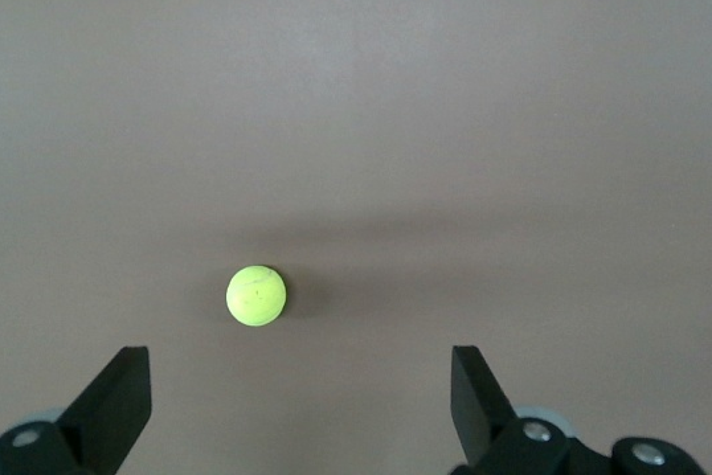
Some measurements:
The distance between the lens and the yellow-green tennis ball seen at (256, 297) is 21.9 in.
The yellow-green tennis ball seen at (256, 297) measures 2.5 in across.
